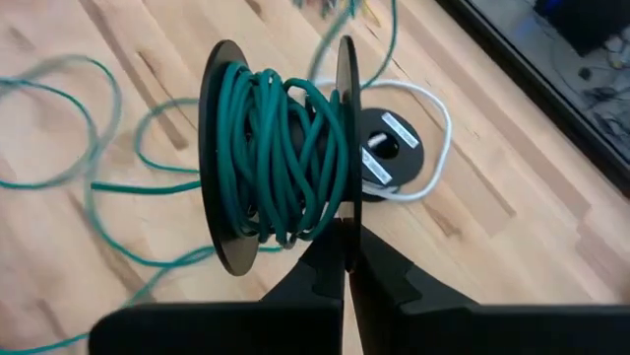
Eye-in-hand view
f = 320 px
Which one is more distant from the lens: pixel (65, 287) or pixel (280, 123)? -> Pixel (65, 287).
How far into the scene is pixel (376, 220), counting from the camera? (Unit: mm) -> ~247 mm.
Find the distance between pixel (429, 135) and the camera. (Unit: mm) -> ~299 mm.
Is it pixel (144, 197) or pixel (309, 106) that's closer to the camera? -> Pixel (309, 106).
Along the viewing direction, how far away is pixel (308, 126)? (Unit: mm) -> ~94 mm.
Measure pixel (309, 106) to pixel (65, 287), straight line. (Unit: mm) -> ~182 mm.
